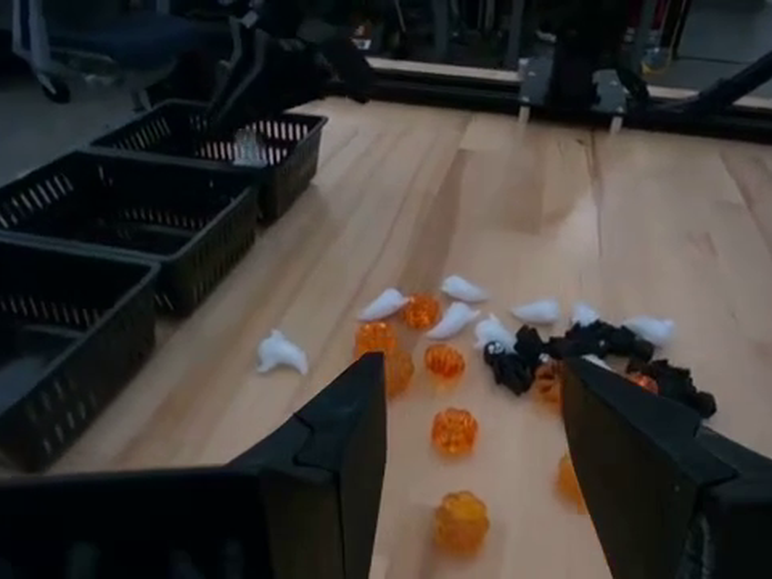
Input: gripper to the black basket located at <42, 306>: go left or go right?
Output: Left
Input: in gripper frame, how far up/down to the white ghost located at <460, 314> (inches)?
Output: 2.5 inches down
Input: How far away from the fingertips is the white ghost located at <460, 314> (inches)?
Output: About 8.1 inches
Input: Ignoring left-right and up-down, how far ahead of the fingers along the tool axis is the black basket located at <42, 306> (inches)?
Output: About 7.2 inches
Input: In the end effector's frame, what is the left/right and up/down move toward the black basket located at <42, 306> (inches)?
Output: 9.8 inches left, 2.1 inches down
